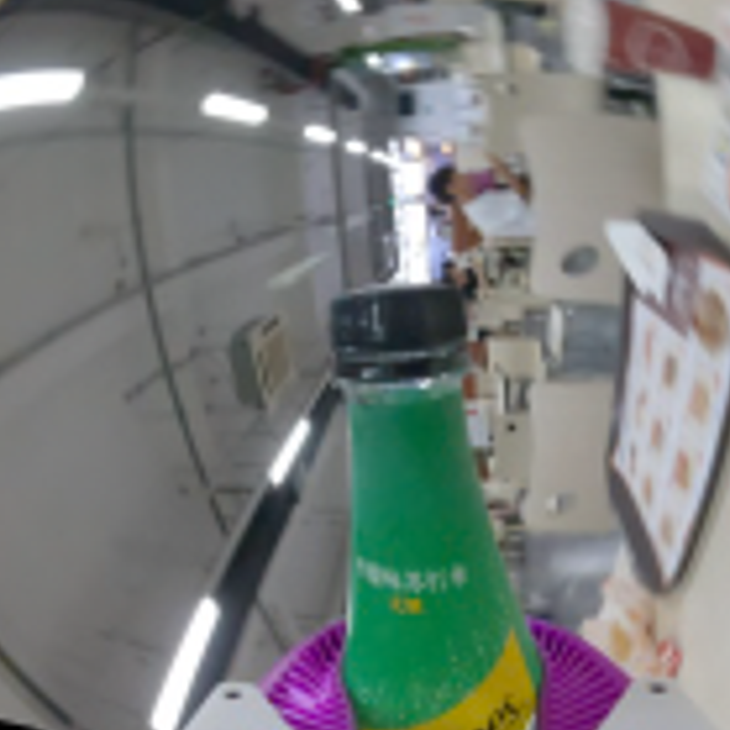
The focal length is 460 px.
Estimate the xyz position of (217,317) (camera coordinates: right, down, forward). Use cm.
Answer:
(-162.4, -55.8, 486.3)

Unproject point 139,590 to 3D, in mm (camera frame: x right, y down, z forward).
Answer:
(-2060, 1807, 3271)

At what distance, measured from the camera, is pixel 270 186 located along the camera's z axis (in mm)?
5728

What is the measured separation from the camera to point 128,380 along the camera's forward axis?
11.665ft

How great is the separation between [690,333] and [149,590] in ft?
13.995

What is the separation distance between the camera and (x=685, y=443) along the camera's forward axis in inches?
15.44

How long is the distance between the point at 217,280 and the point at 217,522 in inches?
101.33

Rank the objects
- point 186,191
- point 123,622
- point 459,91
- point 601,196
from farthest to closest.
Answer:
point 459,91
point 186,191
point 123,622
point 601,196

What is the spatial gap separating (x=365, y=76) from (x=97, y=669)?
346.15 inches

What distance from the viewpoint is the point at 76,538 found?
2.776 metres

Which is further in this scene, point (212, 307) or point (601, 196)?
point (212, 307)

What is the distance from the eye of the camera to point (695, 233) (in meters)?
0.330

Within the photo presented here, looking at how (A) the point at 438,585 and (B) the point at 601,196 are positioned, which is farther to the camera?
(B) the point at 601,196

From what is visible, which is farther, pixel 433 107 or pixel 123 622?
pixel 433 107

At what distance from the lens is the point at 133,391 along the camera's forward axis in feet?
11.822

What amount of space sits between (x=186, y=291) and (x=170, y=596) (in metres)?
2.913

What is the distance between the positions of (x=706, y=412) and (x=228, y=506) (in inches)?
196.46

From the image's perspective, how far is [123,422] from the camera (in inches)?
135.85

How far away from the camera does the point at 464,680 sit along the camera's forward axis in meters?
0.075

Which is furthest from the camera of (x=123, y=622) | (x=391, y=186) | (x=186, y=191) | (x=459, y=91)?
(x=391, y=186)

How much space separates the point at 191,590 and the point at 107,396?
6.743 ft

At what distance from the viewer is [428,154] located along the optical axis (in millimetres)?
7253

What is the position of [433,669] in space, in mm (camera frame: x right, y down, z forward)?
(12, 60, 76)
